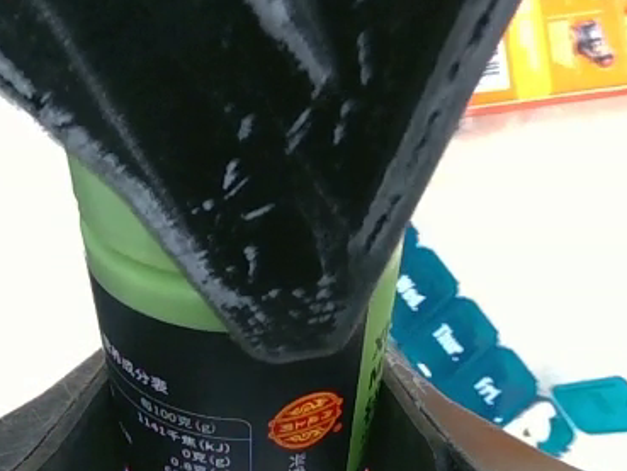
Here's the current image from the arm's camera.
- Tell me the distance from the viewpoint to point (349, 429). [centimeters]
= 10.9
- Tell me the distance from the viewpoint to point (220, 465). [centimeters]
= 10.4
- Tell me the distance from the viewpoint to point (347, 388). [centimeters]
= 10.2
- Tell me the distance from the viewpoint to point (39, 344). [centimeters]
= 29.2
